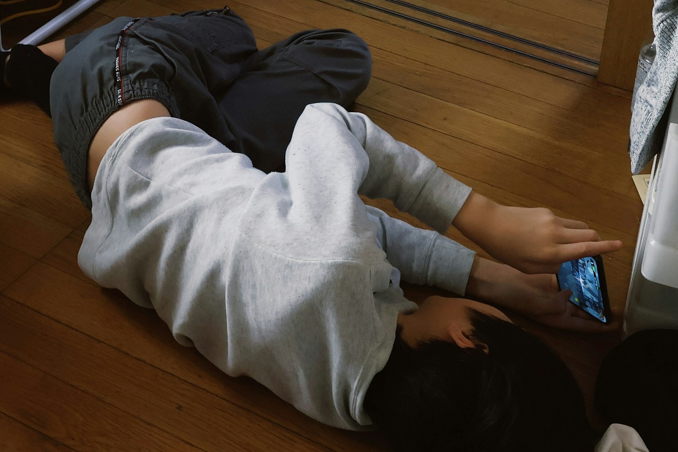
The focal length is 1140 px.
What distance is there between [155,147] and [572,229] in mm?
529

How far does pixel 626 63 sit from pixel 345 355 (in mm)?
892

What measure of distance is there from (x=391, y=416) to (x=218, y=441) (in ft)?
0.78

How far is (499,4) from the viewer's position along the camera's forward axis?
212 centimetres

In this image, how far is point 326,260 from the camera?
4.06 ft

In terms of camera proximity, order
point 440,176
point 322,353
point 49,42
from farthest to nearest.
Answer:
1. point 49,42
2. point 440,176
3. point 322,353

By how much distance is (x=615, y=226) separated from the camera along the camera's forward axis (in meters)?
1.65

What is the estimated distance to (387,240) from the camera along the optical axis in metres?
1.48

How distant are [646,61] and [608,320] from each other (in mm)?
448

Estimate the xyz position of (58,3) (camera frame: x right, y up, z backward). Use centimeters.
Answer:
(-51, 40, -206)

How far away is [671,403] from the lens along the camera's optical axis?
135 centimetres

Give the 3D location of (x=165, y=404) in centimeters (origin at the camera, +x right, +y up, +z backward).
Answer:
(-21, -22, -140)

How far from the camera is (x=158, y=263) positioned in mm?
1372

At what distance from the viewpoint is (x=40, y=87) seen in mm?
1727

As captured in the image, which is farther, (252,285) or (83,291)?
(83,291)

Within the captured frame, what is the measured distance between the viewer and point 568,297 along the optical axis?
58.9 inches

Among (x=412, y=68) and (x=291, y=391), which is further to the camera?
(x=412, y=68)

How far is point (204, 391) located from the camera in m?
1.41

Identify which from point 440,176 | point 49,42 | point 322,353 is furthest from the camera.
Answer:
point 49,42

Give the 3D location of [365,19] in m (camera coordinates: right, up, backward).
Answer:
(0.05, 0.37, -2.05)

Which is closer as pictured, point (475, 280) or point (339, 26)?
point (475, 280)

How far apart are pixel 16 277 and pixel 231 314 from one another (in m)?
0.40

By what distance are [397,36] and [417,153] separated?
0.58 metres
